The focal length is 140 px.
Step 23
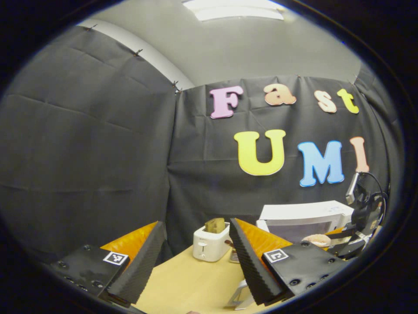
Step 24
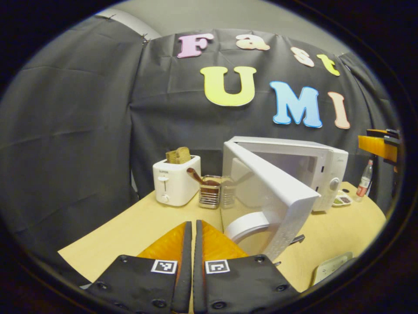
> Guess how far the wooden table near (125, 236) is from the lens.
11.6 inches
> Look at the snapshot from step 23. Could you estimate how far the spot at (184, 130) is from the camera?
43.9 inches
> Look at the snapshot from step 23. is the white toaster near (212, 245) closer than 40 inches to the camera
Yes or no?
yes
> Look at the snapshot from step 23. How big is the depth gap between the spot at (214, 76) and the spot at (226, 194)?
58.4 inches
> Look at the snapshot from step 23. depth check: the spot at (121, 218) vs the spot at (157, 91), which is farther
the spot at (157, 91)
